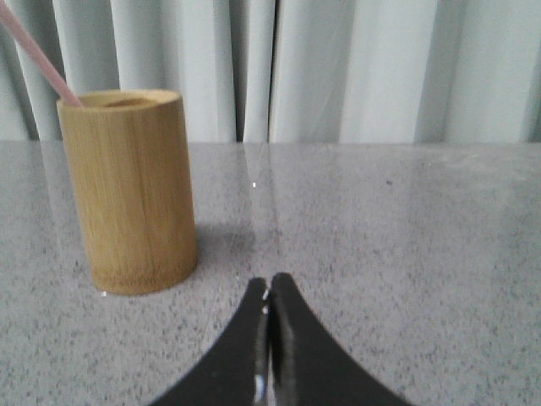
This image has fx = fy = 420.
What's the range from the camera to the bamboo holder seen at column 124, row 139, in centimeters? 25.1 cm
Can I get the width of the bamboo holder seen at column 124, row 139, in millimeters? 74 mm
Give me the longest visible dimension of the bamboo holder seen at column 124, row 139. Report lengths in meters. 0.151 m
